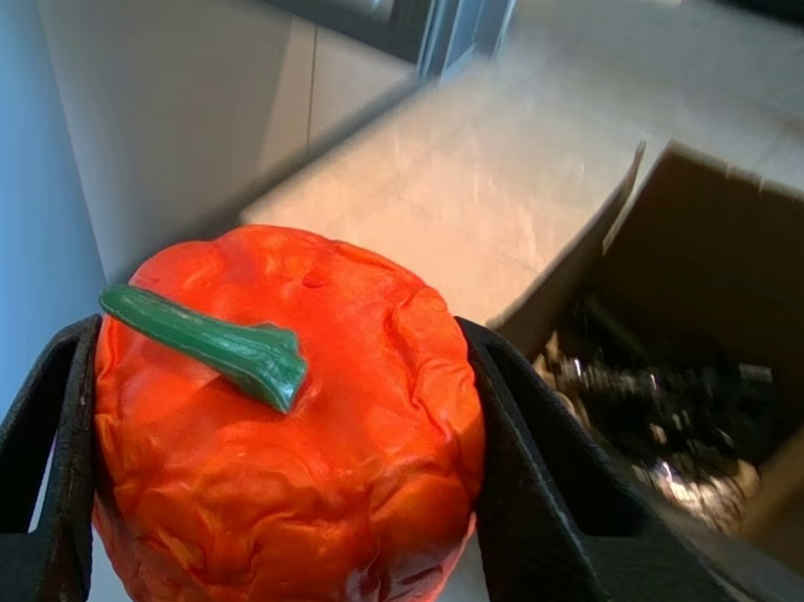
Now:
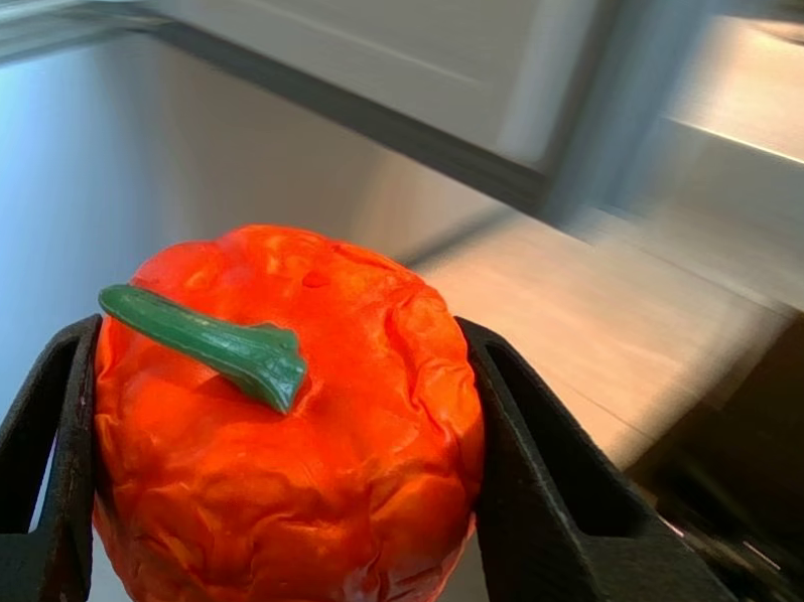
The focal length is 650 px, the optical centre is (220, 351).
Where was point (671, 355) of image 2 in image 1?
[581, 207]
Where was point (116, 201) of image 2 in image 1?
[16, 106]
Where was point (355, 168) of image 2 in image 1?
[261, 50]
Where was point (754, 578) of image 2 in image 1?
[649, 400]
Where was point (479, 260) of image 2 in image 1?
[396, 135]
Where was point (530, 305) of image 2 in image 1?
[447, 175]
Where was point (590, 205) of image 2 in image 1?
[452, 51]
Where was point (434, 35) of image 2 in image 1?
out of view
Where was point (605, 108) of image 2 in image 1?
out of view
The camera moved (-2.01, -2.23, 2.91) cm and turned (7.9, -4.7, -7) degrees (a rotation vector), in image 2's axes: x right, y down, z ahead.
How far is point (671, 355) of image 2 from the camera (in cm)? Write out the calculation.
In image 1: (581, 207)
Lens distortion: too large to triangulate
Depth by eye ≈ 138.0 cm
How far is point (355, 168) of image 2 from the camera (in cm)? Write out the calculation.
In image 1: (261, 50)
Lens distortion: small
Without the rotation = (261, 50) rotated by (-7.9, 4.7, 7) degrees = (341, 160)
Disparity in x = 341 − 355 = -14 px
Pixels from centre = 341 − 220 = 121 px
Depth = (focal length × move right − pixels from centre × move ahead) / disparity = (650 × (-2.01) − 121 × 2.91) / (-14) = (-1306.5 − 352.11) / (-14) = -1658.61 / (-14) = 118.5 cm
